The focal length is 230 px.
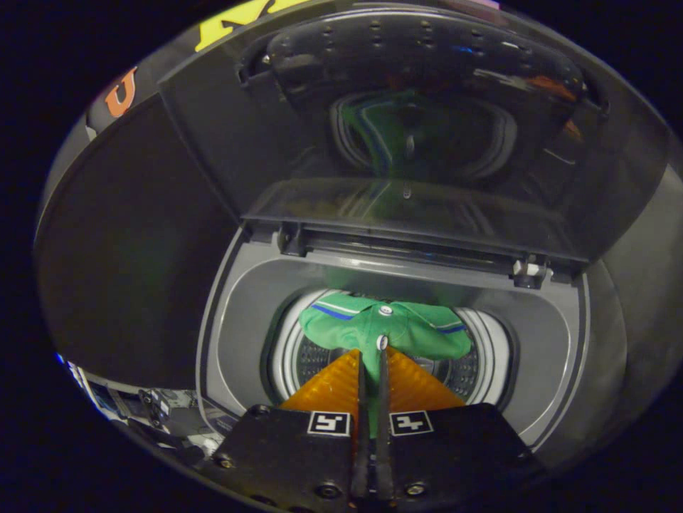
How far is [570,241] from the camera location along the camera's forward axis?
0.11 metres

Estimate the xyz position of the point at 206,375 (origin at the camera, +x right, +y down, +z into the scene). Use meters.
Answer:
(-0.173, 0.160, 0.204)

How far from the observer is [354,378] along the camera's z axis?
0.10 metres

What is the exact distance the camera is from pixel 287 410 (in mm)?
68

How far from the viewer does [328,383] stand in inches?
3.92

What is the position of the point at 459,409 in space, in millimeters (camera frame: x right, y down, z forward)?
(42, 68, 59)

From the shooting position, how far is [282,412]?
66 mm

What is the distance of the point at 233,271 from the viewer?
251 mm

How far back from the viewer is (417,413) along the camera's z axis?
0.06 m

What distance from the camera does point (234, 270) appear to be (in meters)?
0.25

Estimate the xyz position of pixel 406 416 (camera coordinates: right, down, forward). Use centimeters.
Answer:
(2.1, 6.8, 6.2)

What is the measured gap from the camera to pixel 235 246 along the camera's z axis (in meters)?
0.26
